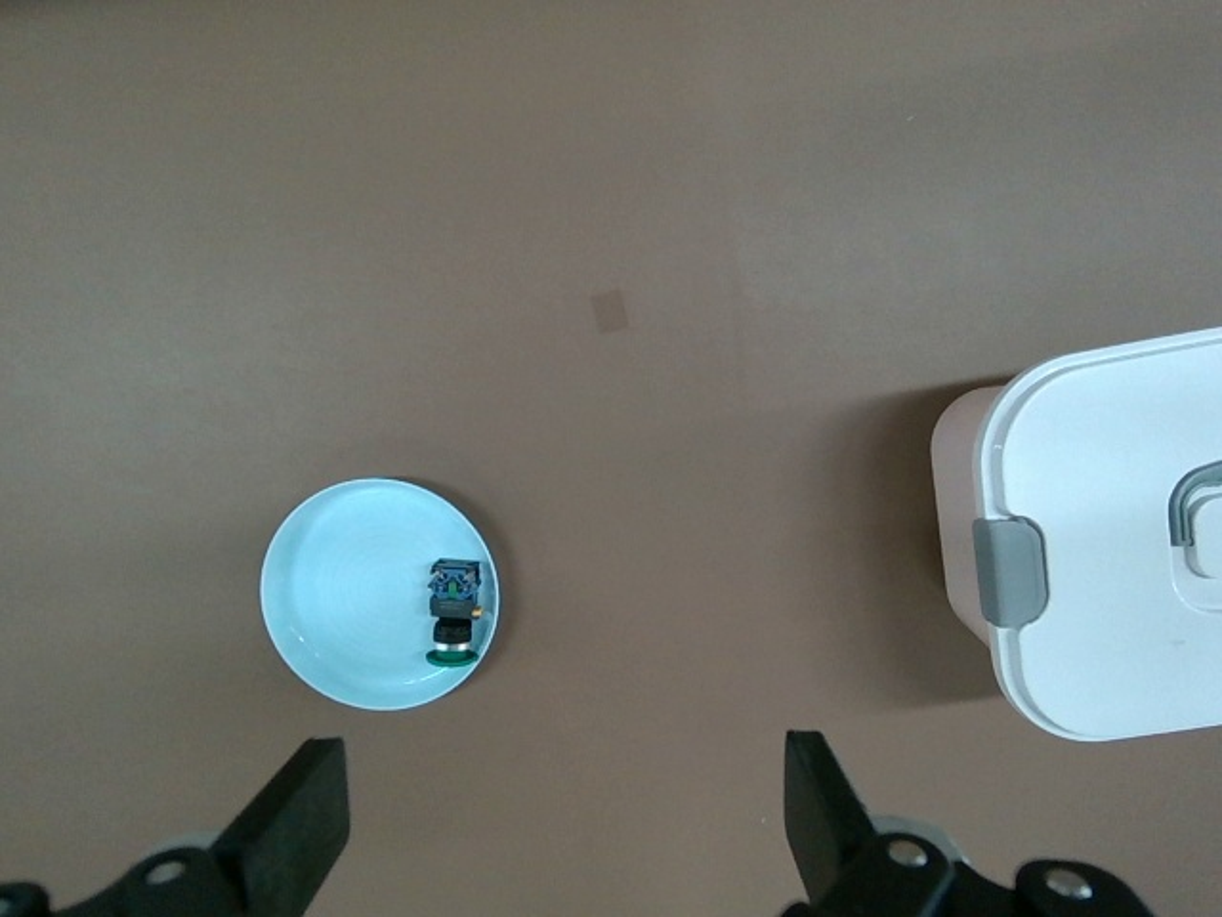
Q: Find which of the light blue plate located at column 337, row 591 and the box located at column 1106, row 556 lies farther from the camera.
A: the light blue plate
